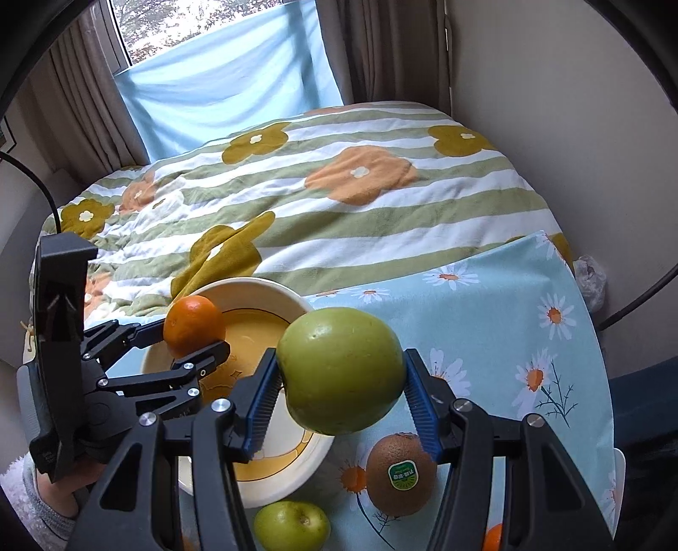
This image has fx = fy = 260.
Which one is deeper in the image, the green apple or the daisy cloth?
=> The daisy cloth
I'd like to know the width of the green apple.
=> 5.1 cm
